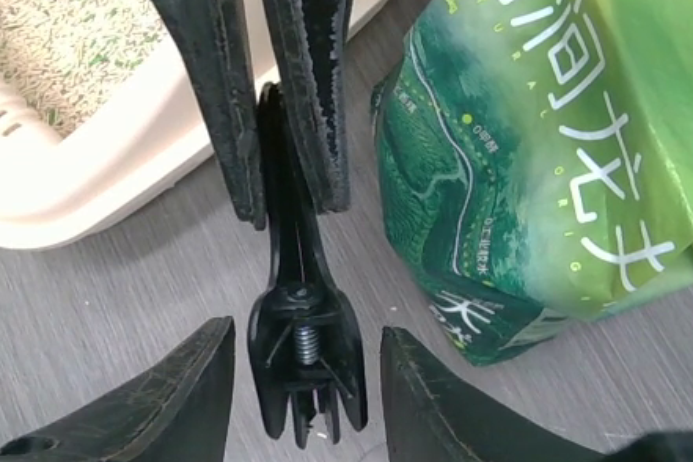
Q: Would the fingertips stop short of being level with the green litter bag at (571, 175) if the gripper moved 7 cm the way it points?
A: Yes.
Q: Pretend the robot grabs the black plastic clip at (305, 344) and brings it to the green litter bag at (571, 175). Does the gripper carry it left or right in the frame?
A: Right.
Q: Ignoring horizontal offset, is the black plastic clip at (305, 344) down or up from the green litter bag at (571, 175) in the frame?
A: Down.
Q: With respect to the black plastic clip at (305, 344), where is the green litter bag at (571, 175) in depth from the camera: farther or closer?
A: Farther.
